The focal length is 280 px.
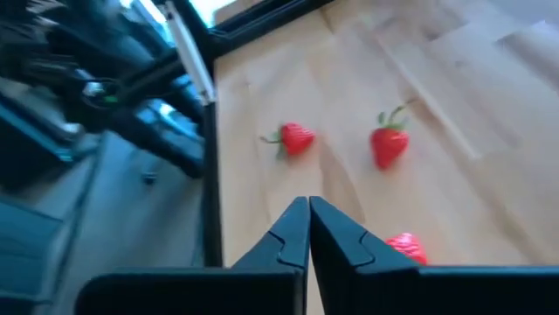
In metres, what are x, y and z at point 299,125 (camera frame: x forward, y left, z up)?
(0.288, -0.015, 0.032)

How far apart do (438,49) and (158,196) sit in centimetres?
158.0

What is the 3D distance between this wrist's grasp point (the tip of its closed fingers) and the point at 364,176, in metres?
0.15

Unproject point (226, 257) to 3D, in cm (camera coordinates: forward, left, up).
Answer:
(25.7, 5.3, -9.2)

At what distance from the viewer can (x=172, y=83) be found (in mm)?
500

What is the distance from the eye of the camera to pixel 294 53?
0.40 metres

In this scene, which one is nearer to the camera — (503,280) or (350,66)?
(503,280)

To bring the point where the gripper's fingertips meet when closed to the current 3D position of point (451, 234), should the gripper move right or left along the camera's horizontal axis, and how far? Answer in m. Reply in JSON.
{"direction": "right", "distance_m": 0.108}

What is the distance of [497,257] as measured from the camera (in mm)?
182

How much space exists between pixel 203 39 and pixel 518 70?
1.318 feet

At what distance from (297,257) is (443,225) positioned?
0.608ft

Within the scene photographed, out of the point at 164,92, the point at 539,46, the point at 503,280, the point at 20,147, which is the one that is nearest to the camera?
the point at 503,280

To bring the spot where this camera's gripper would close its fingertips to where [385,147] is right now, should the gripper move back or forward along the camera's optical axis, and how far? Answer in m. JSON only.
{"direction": "forward", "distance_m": 0.127}

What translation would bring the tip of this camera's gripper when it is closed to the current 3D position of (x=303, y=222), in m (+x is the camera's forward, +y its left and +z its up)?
(-0.030, 0.005, 0.000)

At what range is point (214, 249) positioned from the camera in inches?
10.50

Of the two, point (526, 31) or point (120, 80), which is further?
point (120, 80)

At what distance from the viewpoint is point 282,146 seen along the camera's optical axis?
28.8cm

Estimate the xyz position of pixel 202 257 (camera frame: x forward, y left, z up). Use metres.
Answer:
(0.266, 0.078, -0.095)

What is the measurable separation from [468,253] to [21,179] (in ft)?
9.42

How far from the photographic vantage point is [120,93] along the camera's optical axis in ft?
1.66

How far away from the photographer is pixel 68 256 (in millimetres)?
1596

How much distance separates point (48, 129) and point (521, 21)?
104.12 inches

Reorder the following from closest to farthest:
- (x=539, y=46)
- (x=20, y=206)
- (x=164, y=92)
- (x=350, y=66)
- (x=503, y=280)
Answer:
(x=503, y=280) → (x=539, y=46) → (x=350, y=66) → (x=164, y=92) → (x=20, y=206)

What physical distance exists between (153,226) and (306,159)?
1420mm

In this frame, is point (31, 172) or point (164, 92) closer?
point (164, 92)

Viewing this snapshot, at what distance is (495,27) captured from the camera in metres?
0.29

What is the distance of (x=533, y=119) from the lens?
0.22 m
